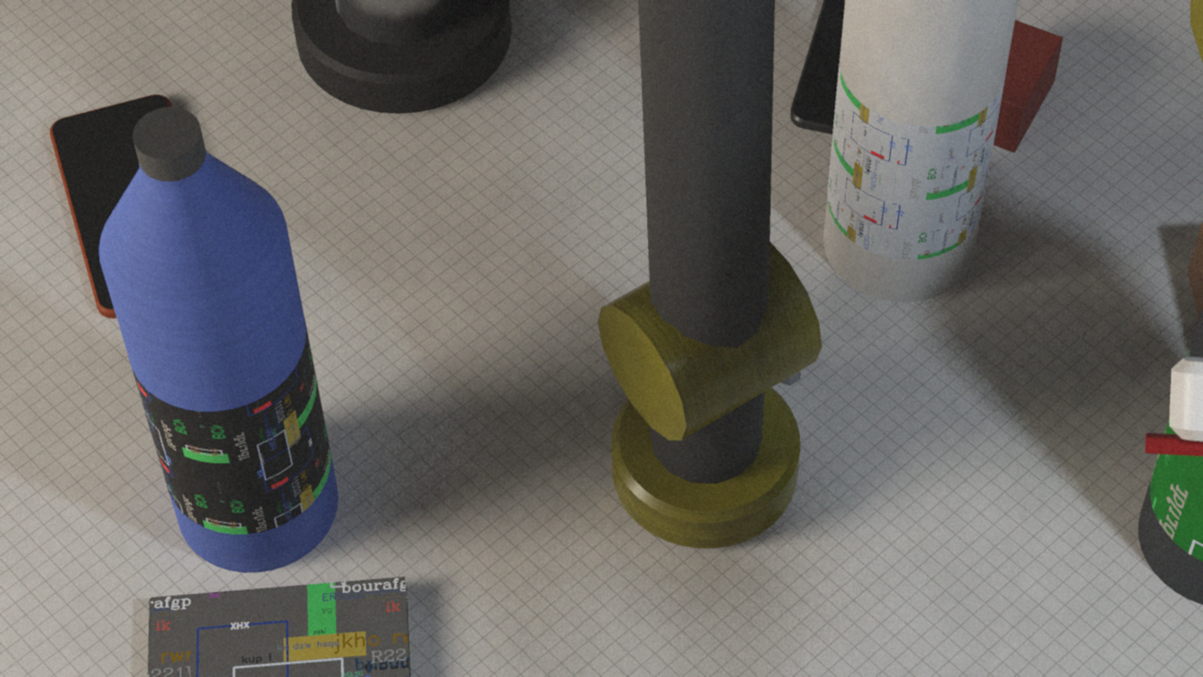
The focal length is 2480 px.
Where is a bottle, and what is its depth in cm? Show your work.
Position in the image: (219, 350)
Edge pixels: (131, 364), (303, 313)
Apparent size = √((303 − 131)² + (364 − 313)²) = 179 px
Actual size ≈ 8.5 cm
Distance = focal length × actual size / apparent size = 2480 × 8.5 / 179 = 117.8 cm
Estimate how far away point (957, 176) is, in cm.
133.7
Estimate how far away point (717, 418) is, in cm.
124.1
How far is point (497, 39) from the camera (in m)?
1.51
